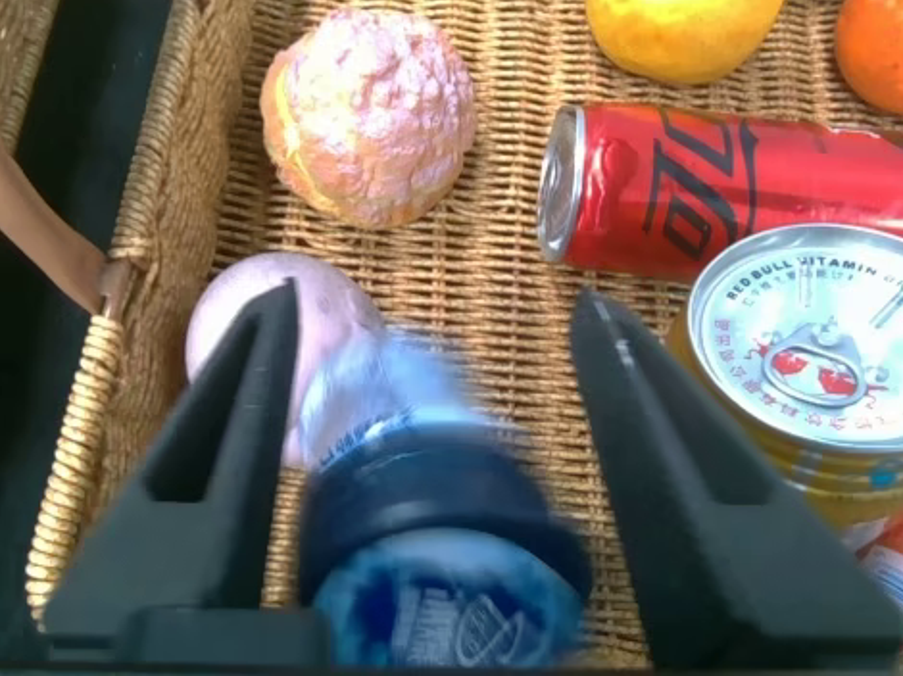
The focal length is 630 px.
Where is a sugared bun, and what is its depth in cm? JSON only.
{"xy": [366, 116], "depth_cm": 19.4}
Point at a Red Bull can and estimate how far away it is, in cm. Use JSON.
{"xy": [844, 360], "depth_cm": 13.3}
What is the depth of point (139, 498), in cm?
8.8
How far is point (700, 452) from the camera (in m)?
0.10
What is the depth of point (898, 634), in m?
0.07
